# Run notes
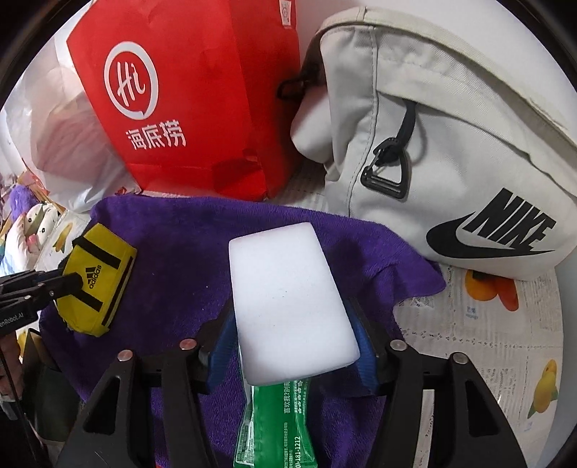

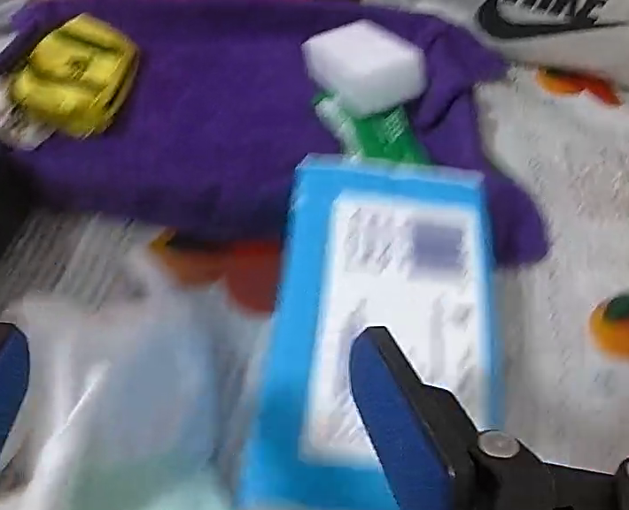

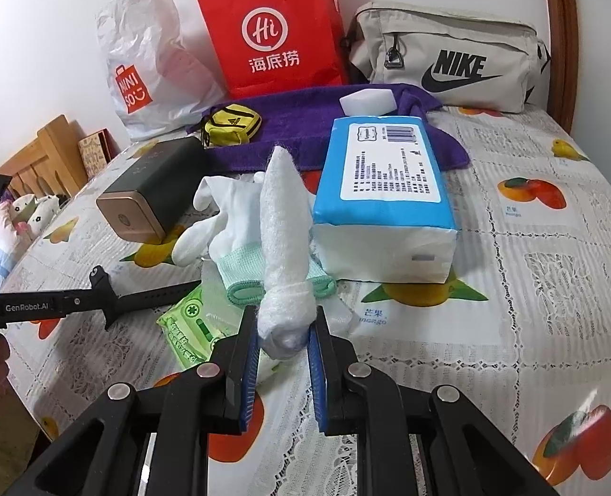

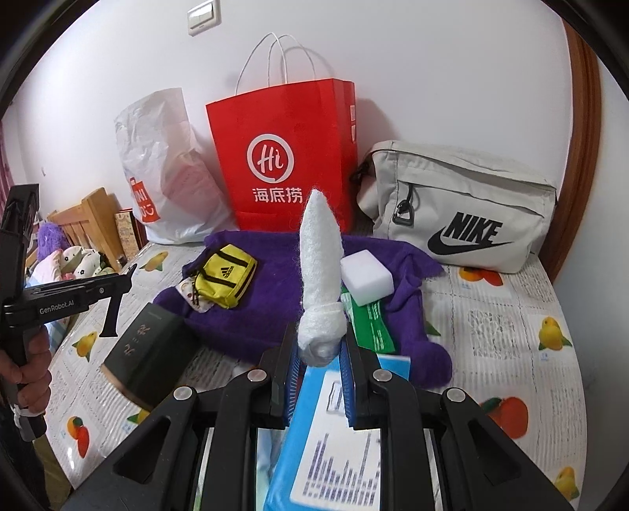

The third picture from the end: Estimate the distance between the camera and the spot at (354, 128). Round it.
13 inches

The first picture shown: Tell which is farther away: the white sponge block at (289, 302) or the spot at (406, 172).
the spot at (406, 172)

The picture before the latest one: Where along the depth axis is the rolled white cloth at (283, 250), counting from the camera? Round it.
4 inches

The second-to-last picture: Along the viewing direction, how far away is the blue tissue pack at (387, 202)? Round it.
7 inches

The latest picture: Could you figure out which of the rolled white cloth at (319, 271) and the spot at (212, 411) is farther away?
the rolled white cloth at (319, 271)

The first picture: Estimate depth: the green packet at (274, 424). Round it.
4 inches

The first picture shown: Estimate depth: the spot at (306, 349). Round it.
3 inches

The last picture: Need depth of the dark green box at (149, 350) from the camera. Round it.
8 inches

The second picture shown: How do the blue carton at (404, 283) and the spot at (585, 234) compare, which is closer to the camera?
the blue carton at (404, 283)

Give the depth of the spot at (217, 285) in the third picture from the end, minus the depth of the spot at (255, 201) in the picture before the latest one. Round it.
2 inches

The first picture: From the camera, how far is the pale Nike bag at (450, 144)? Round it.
4 inches

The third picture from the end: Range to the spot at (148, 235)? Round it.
12 inches

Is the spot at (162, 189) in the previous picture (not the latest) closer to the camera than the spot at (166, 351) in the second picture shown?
no

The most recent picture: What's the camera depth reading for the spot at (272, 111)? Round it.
12 inches

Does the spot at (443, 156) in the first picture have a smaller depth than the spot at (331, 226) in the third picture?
yes

